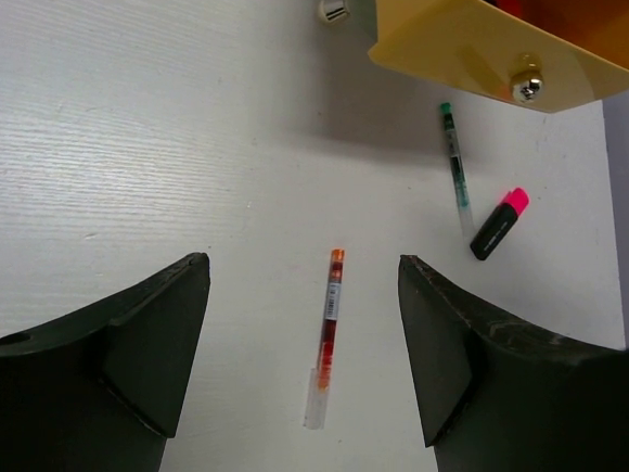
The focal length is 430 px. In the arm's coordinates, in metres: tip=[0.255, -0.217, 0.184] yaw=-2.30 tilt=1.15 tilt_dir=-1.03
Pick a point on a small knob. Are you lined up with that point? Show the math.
Small knob: at (526, 84)
Where the gripper would land if lowered straight down: (170, 276)
Offset right in the picture: about 0.192 m
Offset up in the picture: about 0.132 m
Picture right, in the arm's axes = (cos(yaw), sin(yaw)) = (cos(-2.30), sin(-2.30)) = (-0.666, -0.746)
Picture up, in the arm's axes = (-sin(yaw), cos(yaw)) = (0.746, -0.666)
Move = offset right * picture right + offset up * picture up = 0.192 * (-0.666, -0.746) + 0.132 * (0.746, -0.666) = (-0.029, -0.231) m
Goal = tip + move = (0.255, -0.217) + (-0.029, -0.231) = (0.226, -0.448) m
Length of the move = sqrt((-0.029)^2 + (-0.231)^2) = 0.233 m
Lined up (within 0.02 m)? 0.233 >= 0.02, so no
